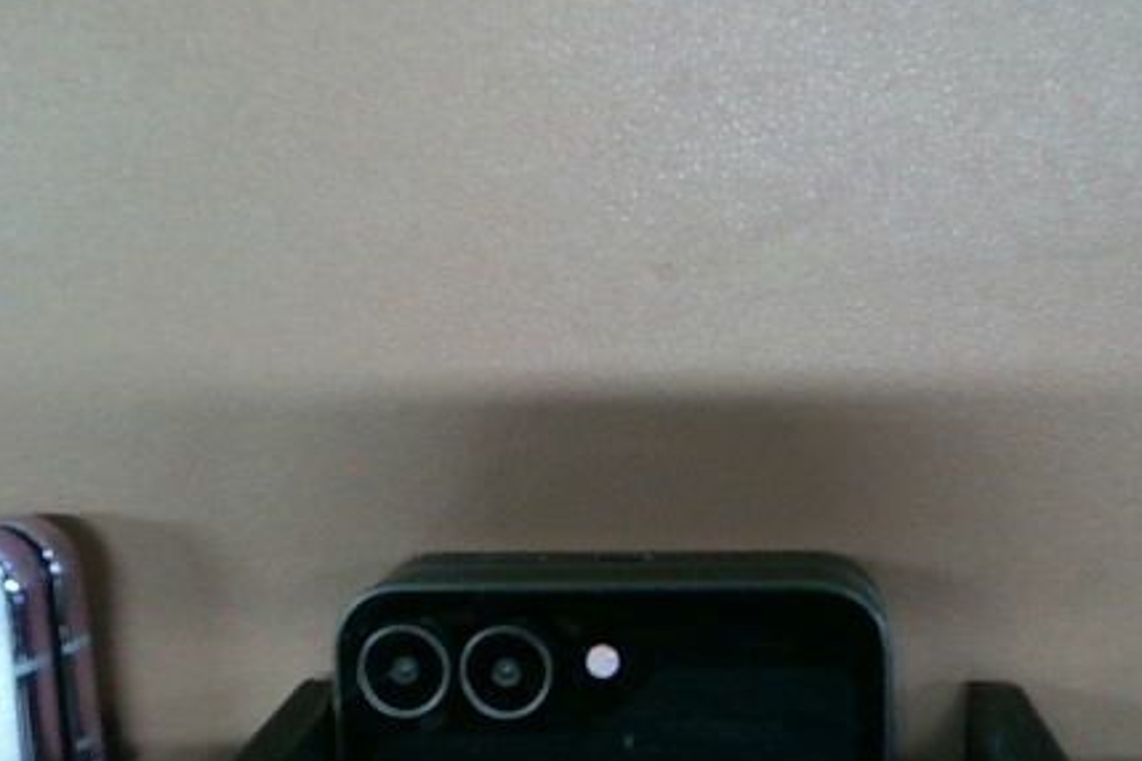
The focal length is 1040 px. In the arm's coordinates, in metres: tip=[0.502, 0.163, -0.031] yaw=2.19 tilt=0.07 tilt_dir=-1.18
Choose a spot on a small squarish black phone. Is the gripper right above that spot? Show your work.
Small squarish black phone: at (616, 746)
Spot straight below the gripper: (662, 707)
Gap right in the image ≈ 0.000 m
Gap up in the image ≈ 0.012 m, ignoring height (the point only appears below the landing spot because of the viewpoint)
Image right, in the arm's axes = (cos(yaw), sin(yaw)) = (cos(2.19), sin(2.19)) = (-0.580, 0.814)
Image up, in the arm's axes = (-sin(yaw), cos(yaw)) = (-0.814, -0.580)
Move = gap right * image right + gap up * image up = 0.000 * (-0.580, 0.814) + 0.012 * (-0.814, -0.580) = (-0.010, -0.007) m
New position = tip + move = (0.502, 0.163) + (-0.010, -0.007) = (0.492, 0.156) m
Distance to move = sqrt((-0.010)^2 + (-0.007)^2) = 0.012 m
Lined up (within 0.02 m)? 0.012 < 0.02, so yes
